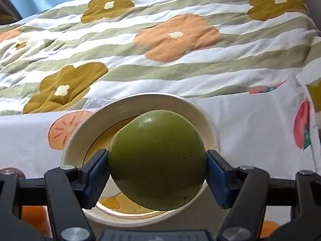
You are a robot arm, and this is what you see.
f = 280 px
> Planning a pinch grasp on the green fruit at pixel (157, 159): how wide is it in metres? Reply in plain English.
The green fruit at pixel (157, 159) has a width of 0.047 meters.
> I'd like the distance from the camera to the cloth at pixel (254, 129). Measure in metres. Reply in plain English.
The depth at the cloth at pixel (254, 129) is 0.350 meters.
